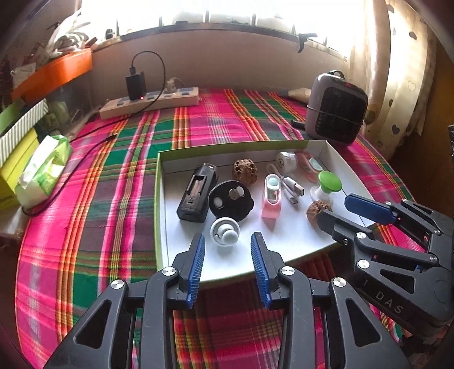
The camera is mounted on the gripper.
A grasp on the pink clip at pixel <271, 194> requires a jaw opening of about 19mm.
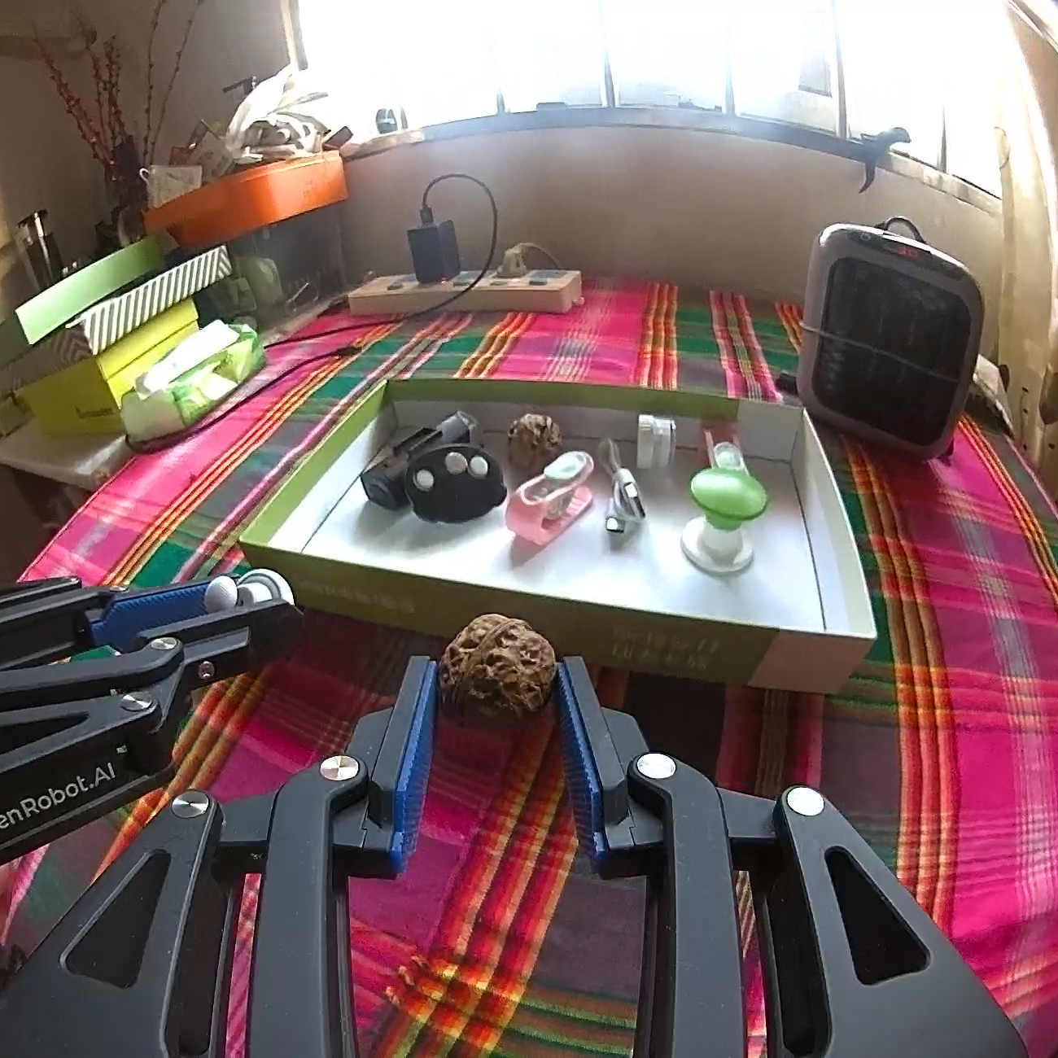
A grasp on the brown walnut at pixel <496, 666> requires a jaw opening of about 27mm.
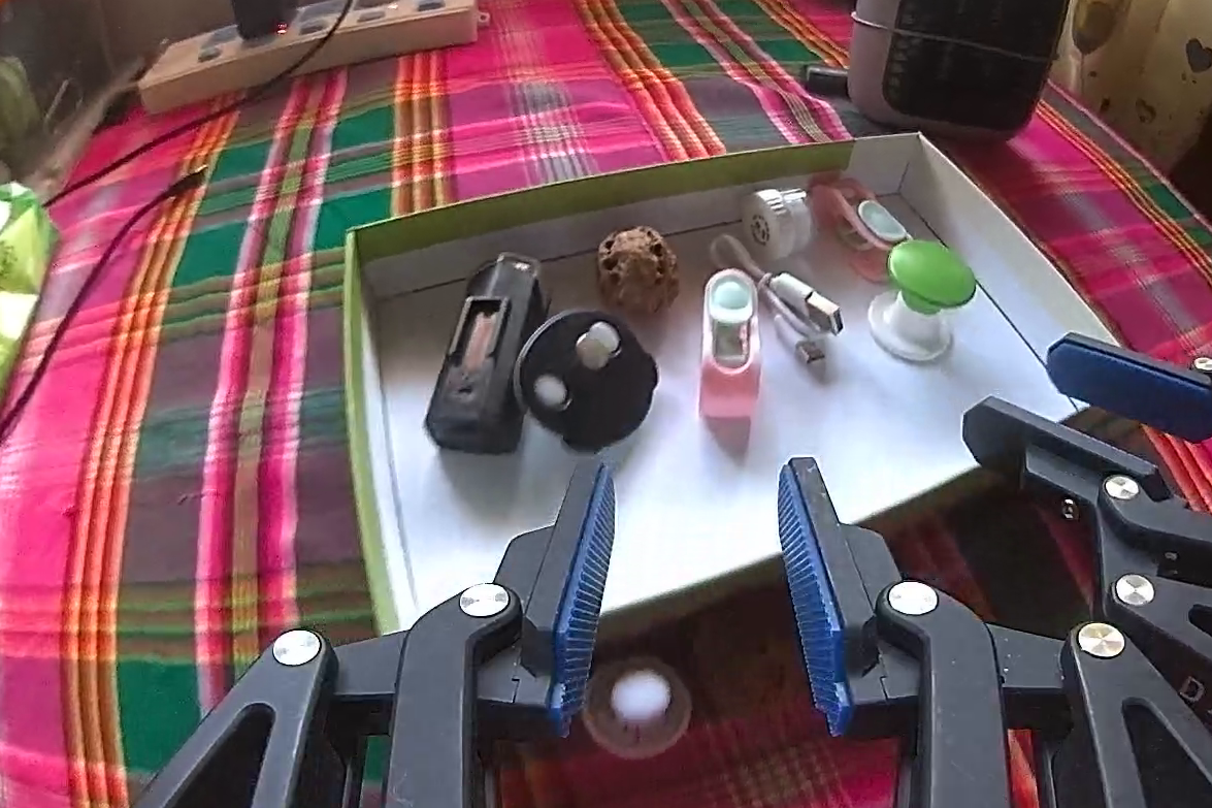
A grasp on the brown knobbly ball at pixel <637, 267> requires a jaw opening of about 28mm.
